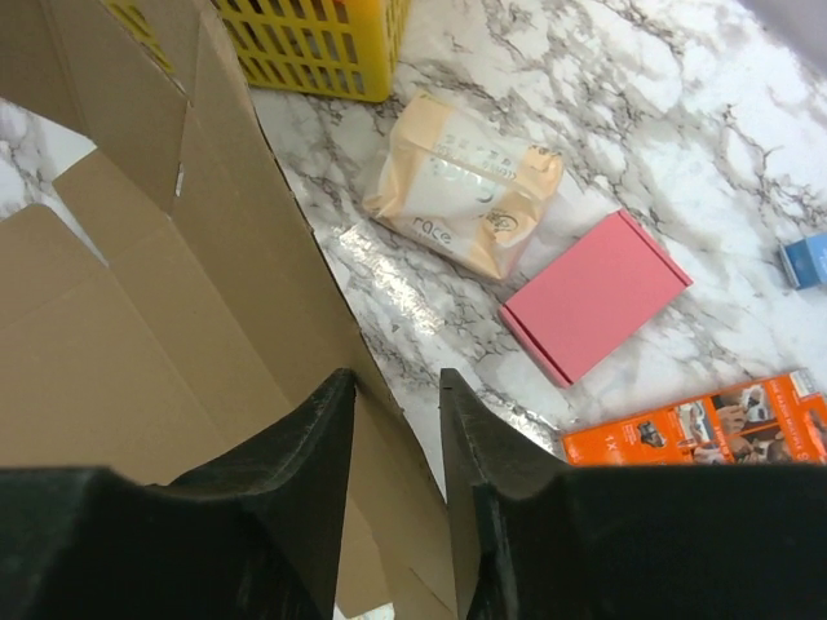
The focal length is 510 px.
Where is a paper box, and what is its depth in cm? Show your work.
Position in the image: (573, 315)
Edge pixels: (529, 351), (655, 244)
Apparent size = √((655 - 529)² + (351 - 244)²) = 165 px
Physical size ≈ 13.1 cm
Depth = focal length · physical size / apparent size = 510 · 13.1 / 165 = 40.5 cm
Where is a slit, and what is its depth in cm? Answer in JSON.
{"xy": [349, 38], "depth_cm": 36.8}
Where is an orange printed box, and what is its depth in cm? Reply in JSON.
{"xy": [768, 420], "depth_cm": 36.8}
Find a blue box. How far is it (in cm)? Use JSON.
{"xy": [805, 257], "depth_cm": 38.6}
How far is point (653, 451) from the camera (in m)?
0.370
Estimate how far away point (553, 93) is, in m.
0.453
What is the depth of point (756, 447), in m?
0.365
